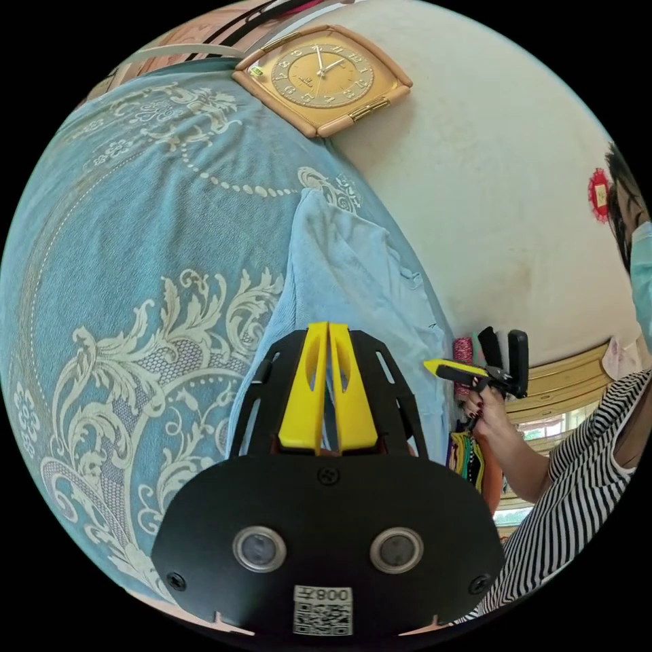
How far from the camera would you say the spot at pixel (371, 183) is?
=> 22.3 inches
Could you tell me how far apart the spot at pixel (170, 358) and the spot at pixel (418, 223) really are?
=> 33.8 inches
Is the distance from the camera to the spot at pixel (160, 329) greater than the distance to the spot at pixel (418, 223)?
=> no
